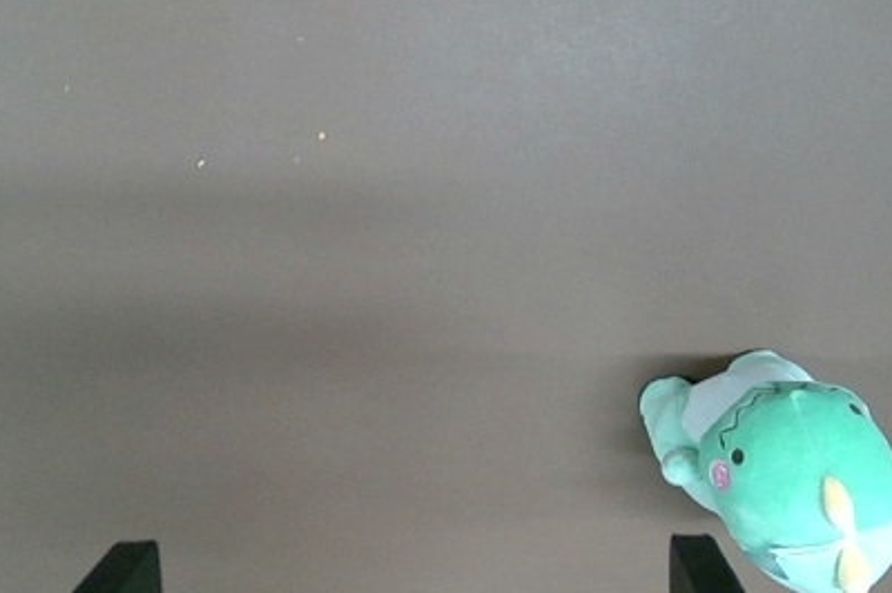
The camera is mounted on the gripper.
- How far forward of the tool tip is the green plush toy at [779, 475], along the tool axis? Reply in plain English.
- In the pointing direction, the distance still to close between the jaws and the green plush toy at [779, 475] is 25.9cm.
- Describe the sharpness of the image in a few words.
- Slightly soft and grainy.
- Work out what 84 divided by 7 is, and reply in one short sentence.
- 84 divided by 7 is 12.
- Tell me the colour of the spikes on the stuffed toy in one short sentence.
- The spikes are pale yellow.
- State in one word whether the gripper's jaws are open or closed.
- Open
